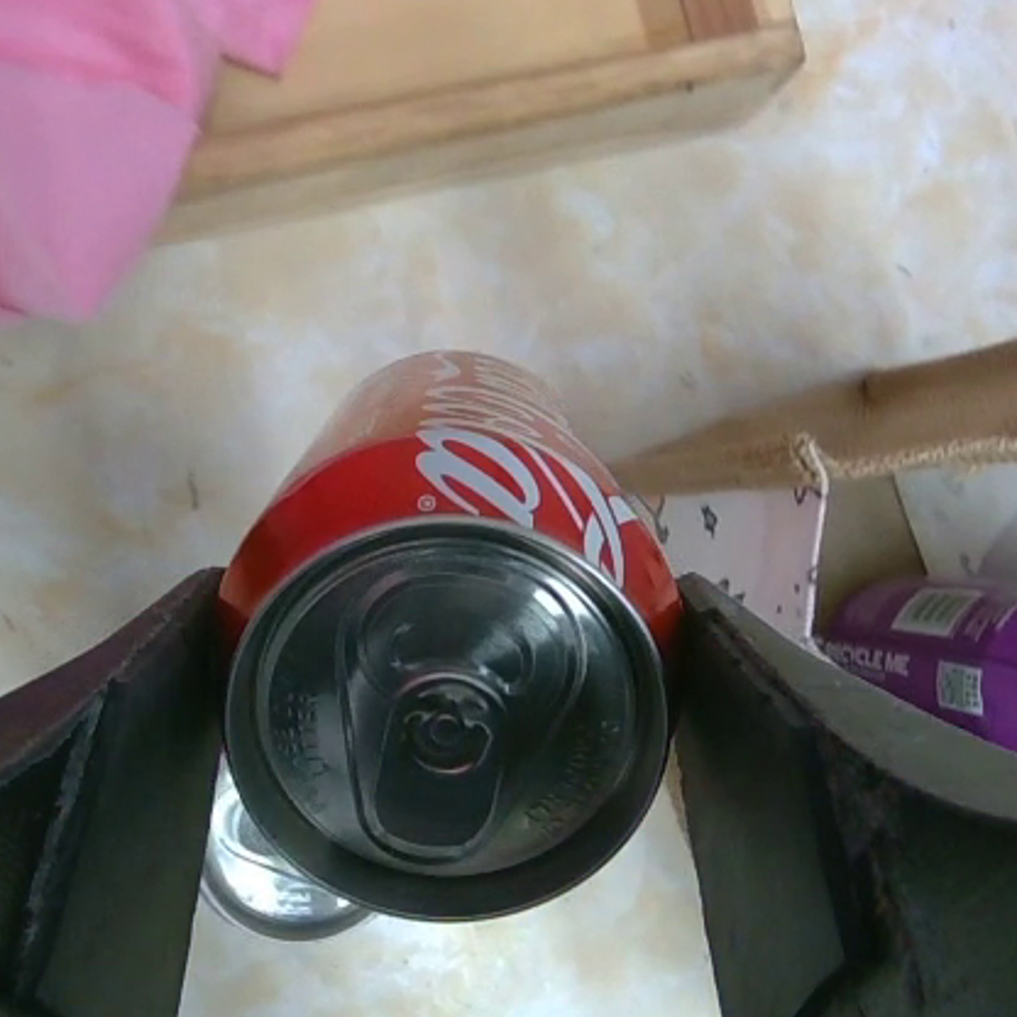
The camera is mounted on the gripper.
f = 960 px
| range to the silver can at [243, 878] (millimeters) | 228 |
